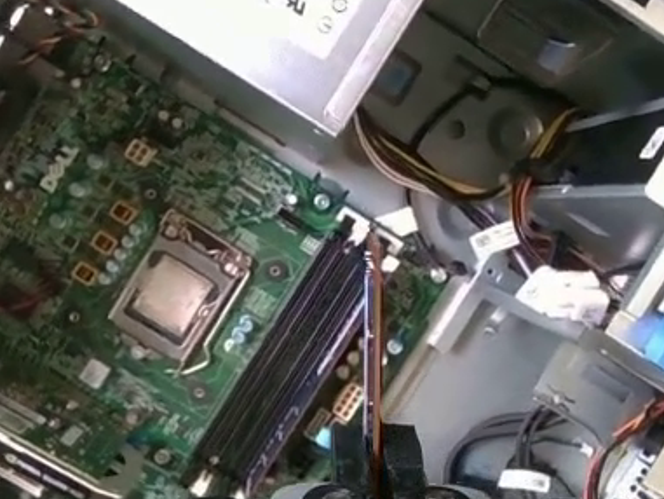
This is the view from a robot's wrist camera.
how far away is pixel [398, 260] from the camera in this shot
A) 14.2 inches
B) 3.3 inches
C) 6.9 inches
A) 14.2 inches

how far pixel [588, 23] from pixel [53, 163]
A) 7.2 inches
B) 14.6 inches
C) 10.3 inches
C) 10.3 inches

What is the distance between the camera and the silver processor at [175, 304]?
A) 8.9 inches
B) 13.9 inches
B) 13.9 inches

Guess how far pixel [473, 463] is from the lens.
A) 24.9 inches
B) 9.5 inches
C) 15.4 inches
C) 15.4 inches

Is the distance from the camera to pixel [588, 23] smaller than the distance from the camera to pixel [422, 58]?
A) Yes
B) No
A) Yes

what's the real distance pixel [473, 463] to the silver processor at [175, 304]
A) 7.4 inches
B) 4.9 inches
A) 7.4 inches

